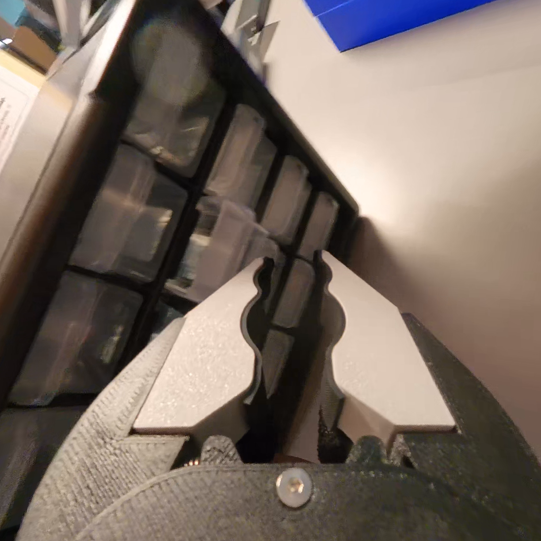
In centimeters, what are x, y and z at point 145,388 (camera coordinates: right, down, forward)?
(-3.0, 2.9, 7.3)

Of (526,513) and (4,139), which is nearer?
(526,513)

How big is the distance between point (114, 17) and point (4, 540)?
212 mm

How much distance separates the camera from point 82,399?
0.14 metres

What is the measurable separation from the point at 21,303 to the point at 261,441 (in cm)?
19.9

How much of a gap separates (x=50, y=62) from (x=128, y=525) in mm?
2323

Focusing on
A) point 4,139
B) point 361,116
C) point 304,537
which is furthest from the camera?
point 4,139

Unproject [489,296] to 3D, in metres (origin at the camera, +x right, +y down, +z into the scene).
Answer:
(0.154, 0.019, 0.191)

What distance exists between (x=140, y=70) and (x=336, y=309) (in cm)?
12.2

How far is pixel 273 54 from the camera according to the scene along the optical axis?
480 mm

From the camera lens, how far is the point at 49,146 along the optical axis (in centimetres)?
13.2

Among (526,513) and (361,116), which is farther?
(361,116)

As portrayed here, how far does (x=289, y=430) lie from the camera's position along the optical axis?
25.2cm

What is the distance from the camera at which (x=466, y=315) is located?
19.6 centimetres

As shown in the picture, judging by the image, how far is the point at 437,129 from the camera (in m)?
0.26

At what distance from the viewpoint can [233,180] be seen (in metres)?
0.18

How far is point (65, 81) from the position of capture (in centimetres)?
16.2

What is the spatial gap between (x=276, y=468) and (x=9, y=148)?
0.53 metres

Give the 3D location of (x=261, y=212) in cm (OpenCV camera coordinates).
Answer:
(-0.4, -3.8, 20.1)

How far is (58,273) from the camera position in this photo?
0.12m

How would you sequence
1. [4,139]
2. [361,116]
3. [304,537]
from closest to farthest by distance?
[304,537] < [361,116] < [4,139]

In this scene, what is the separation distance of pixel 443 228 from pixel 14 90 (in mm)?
531
